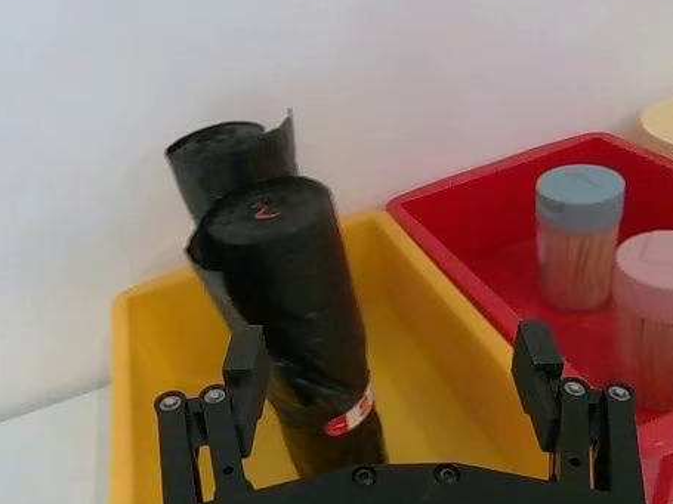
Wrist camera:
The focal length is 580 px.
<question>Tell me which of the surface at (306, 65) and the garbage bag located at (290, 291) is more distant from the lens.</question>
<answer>The surface at (306, 65)</answer>
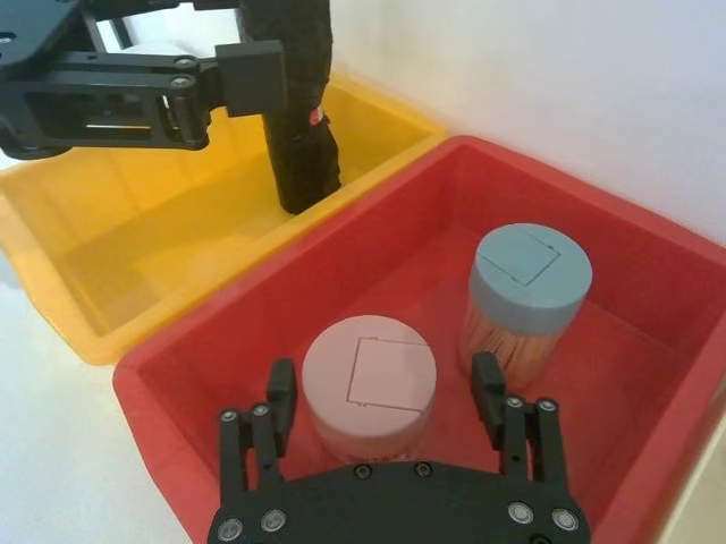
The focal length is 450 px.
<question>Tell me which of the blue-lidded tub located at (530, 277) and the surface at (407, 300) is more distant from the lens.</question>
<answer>The surface at (407, 300)</answer>
